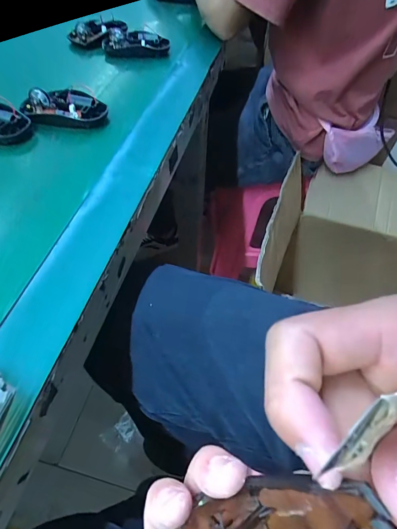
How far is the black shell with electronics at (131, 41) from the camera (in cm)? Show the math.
Edges: (102, 43), (170, 43)
True span ≈ 10.4 cm
Span in the image = 170 - 102 = 68 px
Focal length ≈ 320 px
Distance = focal length * true span / span in the image = 320 * 10.4 / 68 = 48.9 cm
